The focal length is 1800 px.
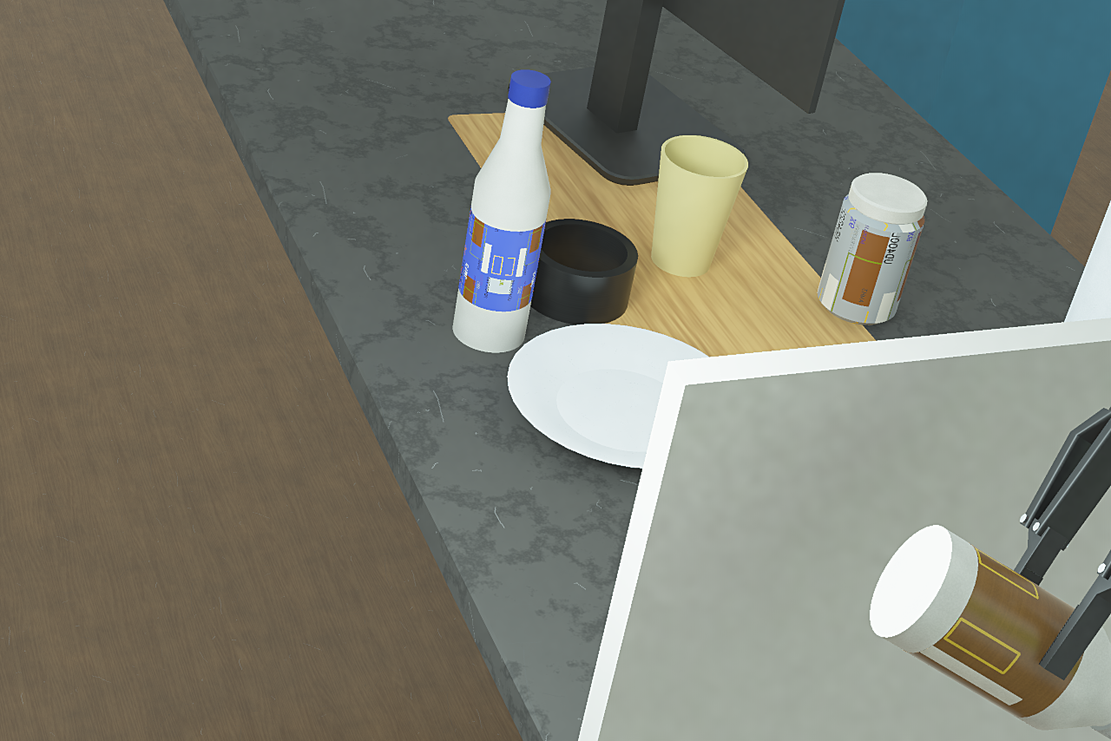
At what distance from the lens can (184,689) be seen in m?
2.161

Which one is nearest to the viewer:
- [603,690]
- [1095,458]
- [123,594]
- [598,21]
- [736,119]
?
[1095,458]

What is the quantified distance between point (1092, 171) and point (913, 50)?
4.125 ft

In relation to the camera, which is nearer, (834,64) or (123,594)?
(834,64)

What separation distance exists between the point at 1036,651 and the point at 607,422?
0.627 meters

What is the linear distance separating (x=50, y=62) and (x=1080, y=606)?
2960mm

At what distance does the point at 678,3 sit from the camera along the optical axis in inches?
67.40

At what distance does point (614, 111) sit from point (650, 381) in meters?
0.429

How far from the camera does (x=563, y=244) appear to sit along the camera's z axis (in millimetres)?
1564

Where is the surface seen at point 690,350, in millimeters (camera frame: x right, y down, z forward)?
(110, -16, 1472)

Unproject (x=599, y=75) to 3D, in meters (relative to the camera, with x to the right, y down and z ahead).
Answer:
(0.044, -0.295, 1.799)

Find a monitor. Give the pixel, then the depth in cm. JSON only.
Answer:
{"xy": [641, 124], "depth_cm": 181.9}

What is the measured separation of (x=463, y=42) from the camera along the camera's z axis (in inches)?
76.14

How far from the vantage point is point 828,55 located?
1559mm

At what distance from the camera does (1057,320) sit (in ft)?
5.410

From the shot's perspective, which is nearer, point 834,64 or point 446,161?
point 446,161

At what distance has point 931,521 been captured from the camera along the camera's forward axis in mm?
1012

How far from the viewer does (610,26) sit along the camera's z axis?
1.766 meters
